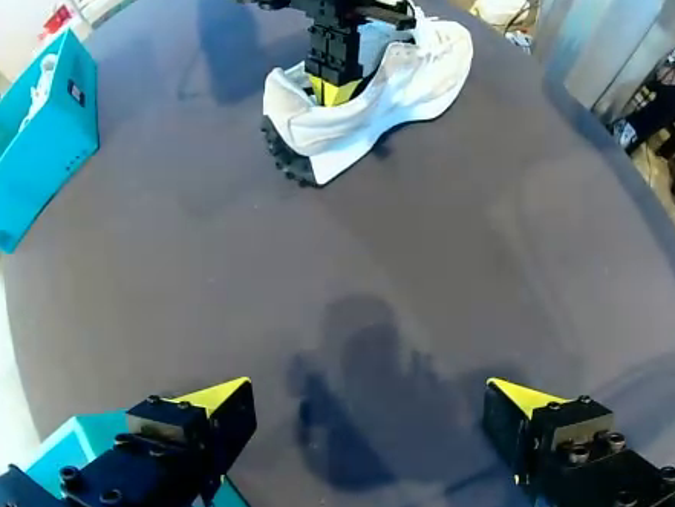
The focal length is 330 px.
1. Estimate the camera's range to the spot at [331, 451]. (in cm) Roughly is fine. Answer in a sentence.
The z-distance from the camera to the spot at [331, 451] is 25 centimeters.
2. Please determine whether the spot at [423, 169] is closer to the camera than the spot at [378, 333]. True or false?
False.
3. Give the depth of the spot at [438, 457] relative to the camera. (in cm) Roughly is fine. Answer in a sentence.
Looking through the camera, the spot at [438, 457] is about 24 centimeters away.
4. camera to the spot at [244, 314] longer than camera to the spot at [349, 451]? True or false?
True.
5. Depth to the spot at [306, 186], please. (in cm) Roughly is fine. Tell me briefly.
The depth at the spot at [306, 186] is 33 centimeters.
